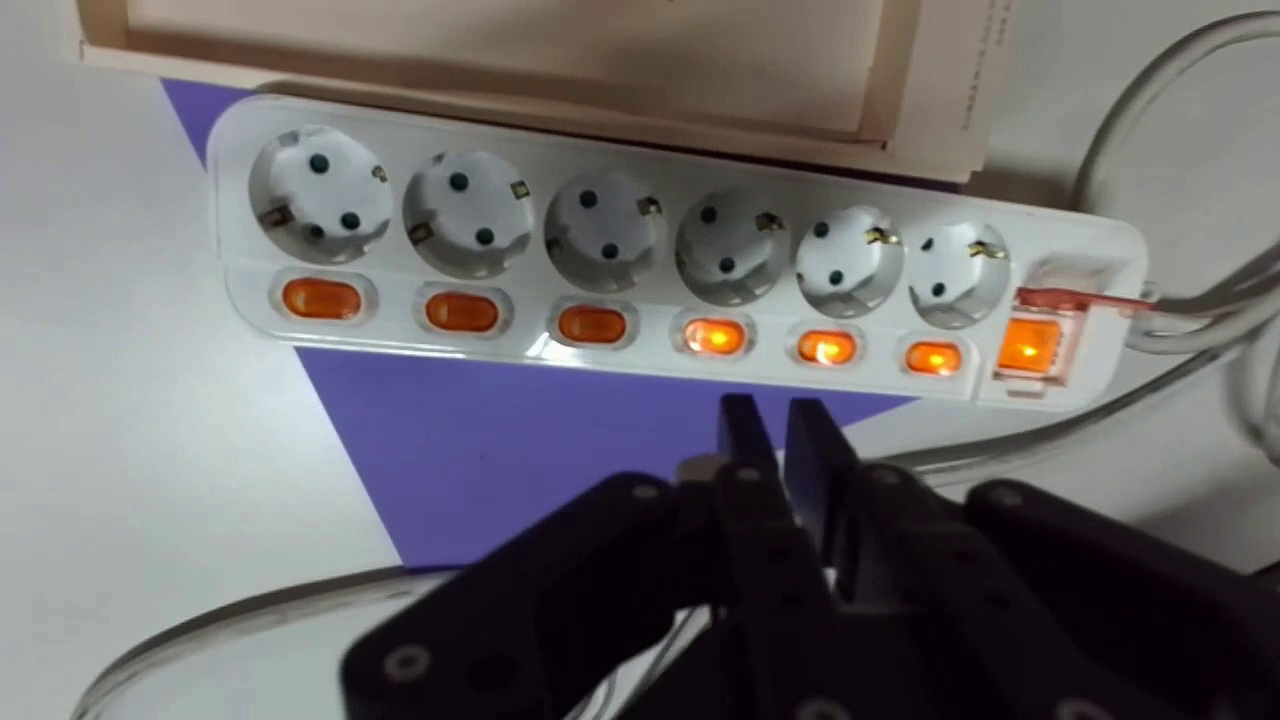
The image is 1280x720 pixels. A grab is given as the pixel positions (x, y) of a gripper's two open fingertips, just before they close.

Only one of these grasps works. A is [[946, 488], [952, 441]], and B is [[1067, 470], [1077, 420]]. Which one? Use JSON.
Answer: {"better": "A", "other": "misses"}

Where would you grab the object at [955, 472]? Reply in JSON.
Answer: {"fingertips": [[975, 482], [982, 431]]}

